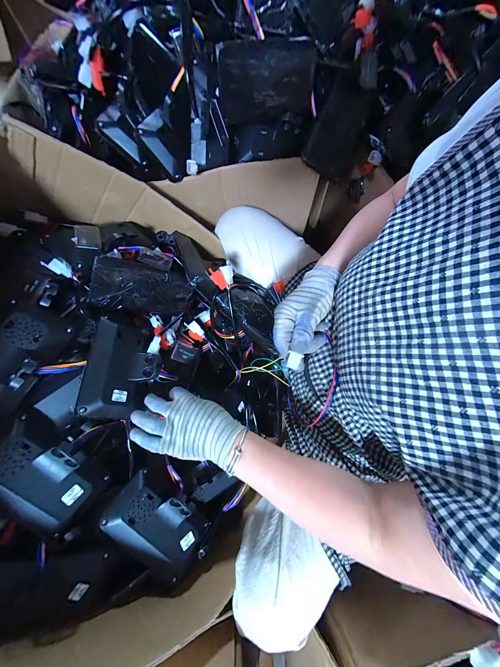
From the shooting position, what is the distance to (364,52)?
418 mm

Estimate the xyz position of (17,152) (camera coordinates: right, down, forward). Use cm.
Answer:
(-31.5, -24.5, 32.0)

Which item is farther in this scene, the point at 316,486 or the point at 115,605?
the point at 115,605

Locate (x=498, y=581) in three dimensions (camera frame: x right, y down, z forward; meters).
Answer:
(0.142, 0.142, 0.135)

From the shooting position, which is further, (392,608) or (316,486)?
(392,608)

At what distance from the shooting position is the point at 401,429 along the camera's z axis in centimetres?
20.1

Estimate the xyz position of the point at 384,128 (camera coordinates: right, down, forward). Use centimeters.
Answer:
(22.8, -34.8, 40.1)

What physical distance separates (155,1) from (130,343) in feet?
1.687

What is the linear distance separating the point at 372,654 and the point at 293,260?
588mm

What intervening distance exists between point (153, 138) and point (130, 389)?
1.345 ft

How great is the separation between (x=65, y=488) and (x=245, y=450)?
250 millimetres

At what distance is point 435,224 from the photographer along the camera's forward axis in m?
0.205

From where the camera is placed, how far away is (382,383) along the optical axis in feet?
0.713

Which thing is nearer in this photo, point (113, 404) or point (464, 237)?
point (464, 237)

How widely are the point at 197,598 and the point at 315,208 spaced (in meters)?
0.772

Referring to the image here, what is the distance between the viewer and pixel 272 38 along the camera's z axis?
0.355m

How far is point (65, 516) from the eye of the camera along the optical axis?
316mm

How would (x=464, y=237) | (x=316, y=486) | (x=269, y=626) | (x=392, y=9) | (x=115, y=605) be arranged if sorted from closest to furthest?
(x=464, y=237)
(x=316, y=486)
(x=269, y=626)
(x=115, y=605)
(x=392, y=9)

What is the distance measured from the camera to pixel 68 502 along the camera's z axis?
31.7cm

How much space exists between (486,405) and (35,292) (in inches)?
21.10

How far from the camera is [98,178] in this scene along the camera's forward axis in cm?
37.9

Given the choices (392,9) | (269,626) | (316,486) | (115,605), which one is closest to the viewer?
(316,486)

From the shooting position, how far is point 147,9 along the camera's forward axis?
1.161ft
